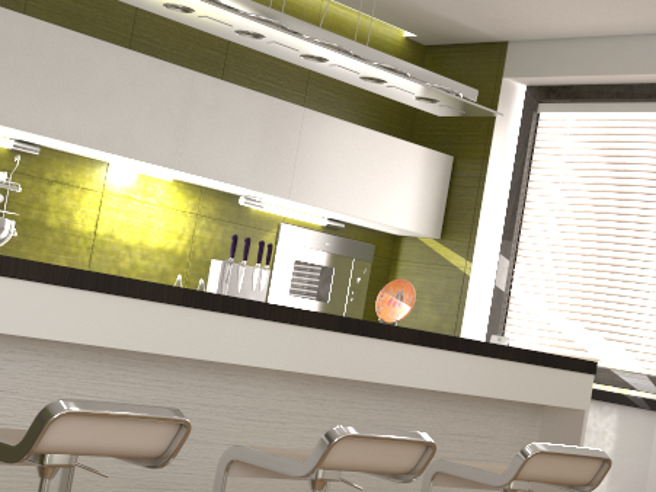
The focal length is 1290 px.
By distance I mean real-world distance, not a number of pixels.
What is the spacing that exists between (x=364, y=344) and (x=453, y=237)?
2.46 metres

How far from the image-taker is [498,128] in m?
6.52

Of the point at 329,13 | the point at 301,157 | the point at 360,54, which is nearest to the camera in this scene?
the point at 360,54

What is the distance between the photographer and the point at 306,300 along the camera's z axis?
21.1ft

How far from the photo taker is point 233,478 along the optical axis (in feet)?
13.5

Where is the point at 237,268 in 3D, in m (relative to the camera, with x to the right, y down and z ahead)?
(-0.41, 0.10, 5.95)

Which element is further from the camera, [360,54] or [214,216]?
[214,216]

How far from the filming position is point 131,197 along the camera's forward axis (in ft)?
18.7

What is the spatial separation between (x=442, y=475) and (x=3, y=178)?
2.21 metres

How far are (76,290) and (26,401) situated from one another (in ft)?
1.26

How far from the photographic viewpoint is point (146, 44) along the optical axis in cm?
570

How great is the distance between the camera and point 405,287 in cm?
499

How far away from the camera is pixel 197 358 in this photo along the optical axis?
3729mm

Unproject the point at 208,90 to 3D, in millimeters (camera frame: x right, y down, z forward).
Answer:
(-509, -663, 5539)

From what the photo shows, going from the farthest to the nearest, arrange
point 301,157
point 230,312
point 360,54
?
point 301,157 > point 360,54 > point 230,312

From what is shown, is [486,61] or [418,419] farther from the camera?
[486,61]

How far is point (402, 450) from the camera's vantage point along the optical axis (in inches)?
136

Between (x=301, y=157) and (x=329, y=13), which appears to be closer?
(x=301, y=157)

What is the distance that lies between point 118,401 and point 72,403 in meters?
1.12

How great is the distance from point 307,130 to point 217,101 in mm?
535

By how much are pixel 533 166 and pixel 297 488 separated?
2765 millimetres

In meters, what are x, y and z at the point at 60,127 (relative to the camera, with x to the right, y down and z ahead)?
(-1.04, -0.46, 5.06)

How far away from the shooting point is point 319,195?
6.02m
